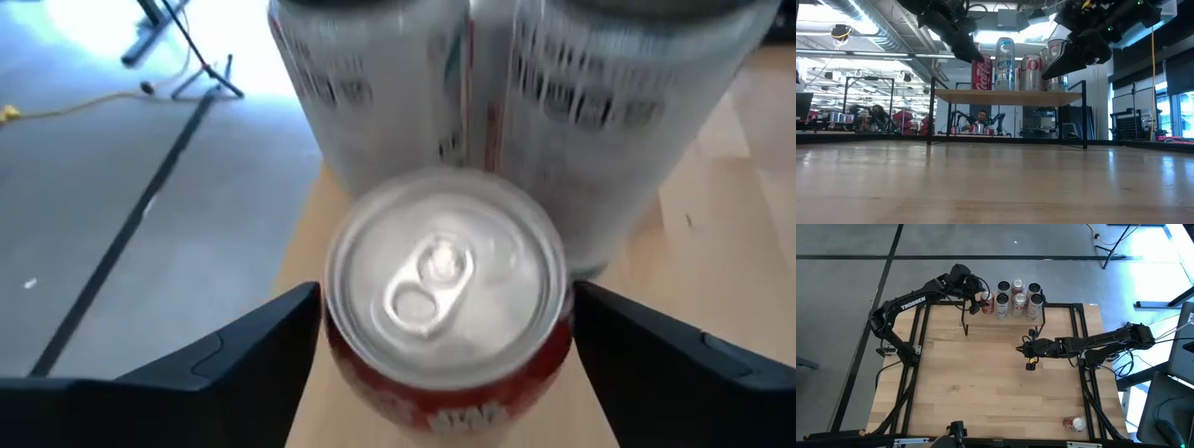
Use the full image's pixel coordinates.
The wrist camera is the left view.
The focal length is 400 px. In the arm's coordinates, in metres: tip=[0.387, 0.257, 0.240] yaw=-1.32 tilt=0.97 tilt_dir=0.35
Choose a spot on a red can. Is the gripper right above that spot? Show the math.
Red can: at (448, 298)
Where the gripper would land: (438, 298)
Error right in the image ≈ 0.003 m
Error up in the image ≈ -0.011 m
Image right, in the arm's axes = (cos(yaw), sin(yaw)) = (cos(-1.32), sin(-1.32)) = (0.248, -0.969)
Image up, in the arm's axes = (-sin(yaw), cos(yaw)) = (0.969, 0.248)
Move = error right × image right + error up × image up = 0.003 × (0.248, -0.969) + (-0.011) × (0.969, 0.248) = (-0.010, -0.006) m
Target = tip + move = (0.387, 0.257) + (-0.010, -0.006) = (0.377, 0.251) m
Distance to move = √((-0.010)² + (-0.006)²) = 0.012 m
Lined up (within 0.02 m)? 0.012 < 0.02, so yes
